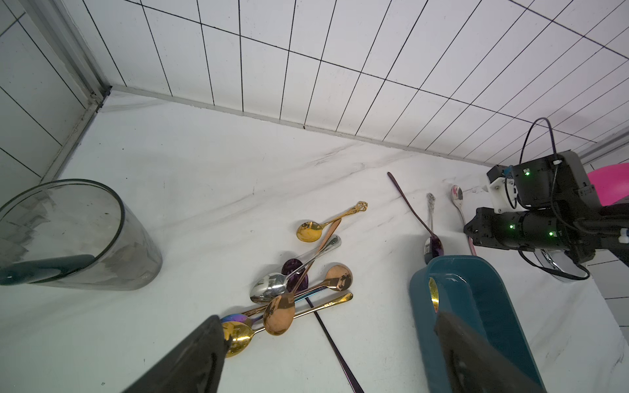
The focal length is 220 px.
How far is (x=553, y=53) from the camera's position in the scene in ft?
1.270

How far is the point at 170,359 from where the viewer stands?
0.065m

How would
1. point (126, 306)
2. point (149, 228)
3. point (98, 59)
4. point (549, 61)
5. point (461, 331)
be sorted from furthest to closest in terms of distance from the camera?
1. point (549, 61)
2. point (98, 59)
3. point (149, 228)
4. point (126, 306)
5. point (461, 331)

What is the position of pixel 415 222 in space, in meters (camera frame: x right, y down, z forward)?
(0.188, 0.049, 0.462)

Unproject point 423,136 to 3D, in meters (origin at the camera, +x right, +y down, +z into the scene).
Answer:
(0.240, -0.140, 0.542)

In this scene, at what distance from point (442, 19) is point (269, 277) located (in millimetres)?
443

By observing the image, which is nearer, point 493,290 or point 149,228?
point 149,228

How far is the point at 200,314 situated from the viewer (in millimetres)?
286

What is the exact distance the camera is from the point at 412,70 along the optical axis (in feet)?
1.303

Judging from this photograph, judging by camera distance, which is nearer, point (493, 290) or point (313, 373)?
point (313, 373)

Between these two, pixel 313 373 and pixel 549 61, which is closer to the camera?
pixel 313 373

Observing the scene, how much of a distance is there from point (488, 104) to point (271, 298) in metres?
0.557

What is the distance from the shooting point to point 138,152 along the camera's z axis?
0.348m

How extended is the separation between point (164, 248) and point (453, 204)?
1.867 ft

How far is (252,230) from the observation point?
1.155 ft

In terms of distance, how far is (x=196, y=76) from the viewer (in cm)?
38.2

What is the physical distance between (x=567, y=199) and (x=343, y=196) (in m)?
0.306

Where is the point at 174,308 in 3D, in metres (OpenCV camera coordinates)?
(-0.193, 0.132, 0.280)

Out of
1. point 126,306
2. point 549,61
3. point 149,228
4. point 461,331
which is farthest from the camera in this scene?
point 549,61

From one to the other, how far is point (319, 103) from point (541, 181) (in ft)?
1.195

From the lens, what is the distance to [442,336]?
89mm

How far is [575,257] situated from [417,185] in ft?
0.919

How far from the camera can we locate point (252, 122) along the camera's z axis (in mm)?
439
